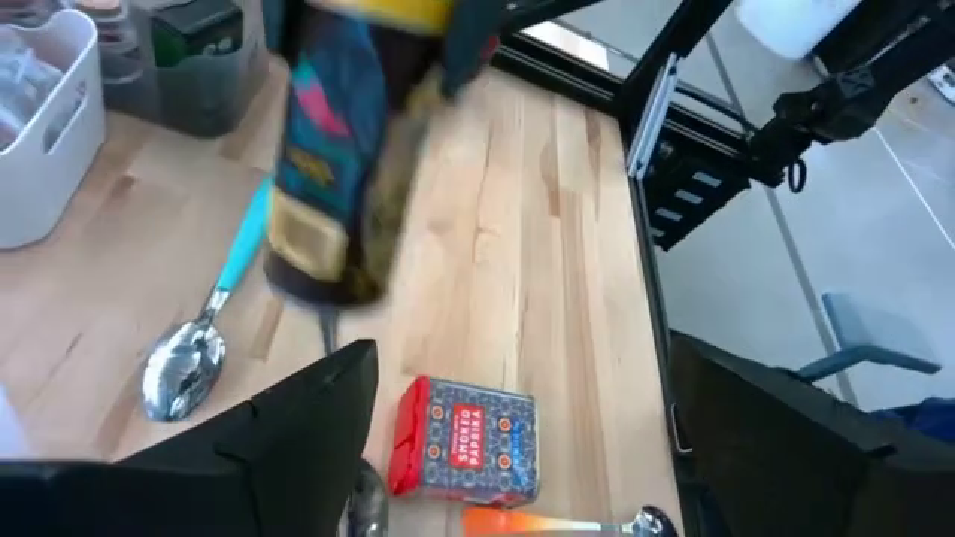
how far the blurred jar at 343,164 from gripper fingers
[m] 0.08 metres
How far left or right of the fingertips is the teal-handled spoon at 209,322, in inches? Left: 7 inches
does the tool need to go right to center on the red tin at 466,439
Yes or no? No
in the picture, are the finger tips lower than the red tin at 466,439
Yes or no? No
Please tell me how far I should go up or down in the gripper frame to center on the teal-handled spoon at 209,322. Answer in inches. Down: 3 inches
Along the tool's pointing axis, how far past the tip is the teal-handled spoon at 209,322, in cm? 18 centimetres
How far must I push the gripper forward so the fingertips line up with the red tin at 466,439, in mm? 138 millimetres
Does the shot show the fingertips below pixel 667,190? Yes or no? Yes
